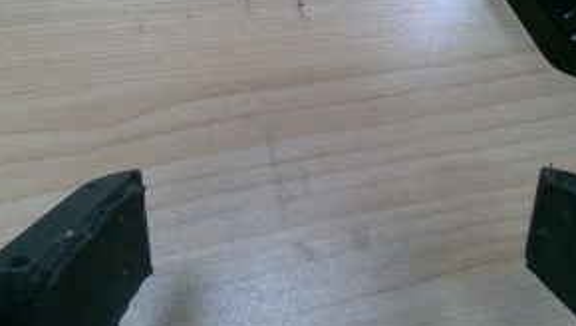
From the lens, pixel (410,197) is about five inches away.
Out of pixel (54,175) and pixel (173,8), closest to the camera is pixel (54,175).
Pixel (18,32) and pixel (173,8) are two inches apart.
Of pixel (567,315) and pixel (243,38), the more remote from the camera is pixel (243,38).
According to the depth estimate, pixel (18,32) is seven inches from the camera.
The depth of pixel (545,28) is six inches.
